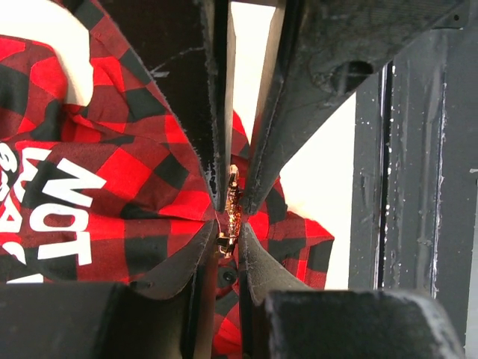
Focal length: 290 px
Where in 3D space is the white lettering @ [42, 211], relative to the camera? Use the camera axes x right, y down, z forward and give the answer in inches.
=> (-5.9, 0.9, 8.4)
